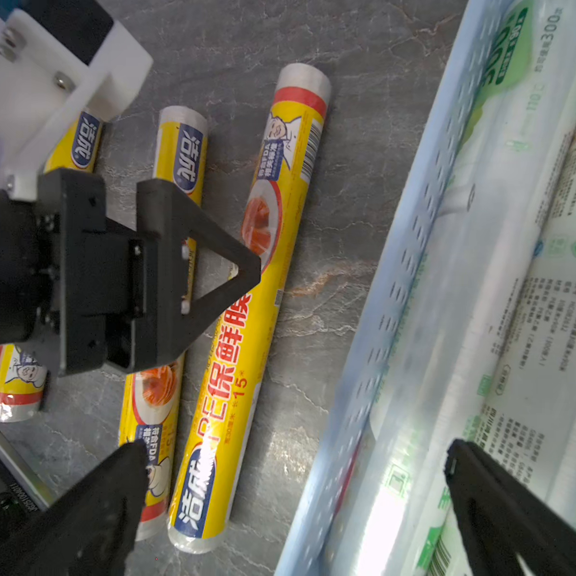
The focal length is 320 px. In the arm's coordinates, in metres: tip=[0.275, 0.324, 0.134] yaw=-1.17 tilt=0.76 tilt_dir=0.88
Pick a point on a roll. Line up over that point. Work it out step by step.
Roll: pixel (213, 452)
Going straight down, the gripper lands at: (337, 431)
Error right in the picture ≈ -0.094 m
Error up in the picture ≈ -0.029 m
Picture right, in the arm's axes = (cos(yaw), sin(yaw)) = (cos(-1.17), sin(-1.17)) = (0.390, -0.921)
Picture up, in the arm's axes = (-sin(yaw), cos(yaw)) = (0.921, 0.390)
Move = error right × picture right + error up × picture up = -0.094 × (0.390, -0.921) + (-0.029) × (0.921, 0.390) = (-0.063, 0.075) m
Target = tip + move = (0.275, 0.324) + (-0.063, 0.075) = (0.212, 0.399) m
Length of the move = √((-0.063)² + 0.075²) = 0.098 m
Lined up before the move (within 0.02 m)? 0.098 ≥ 0.02, so no
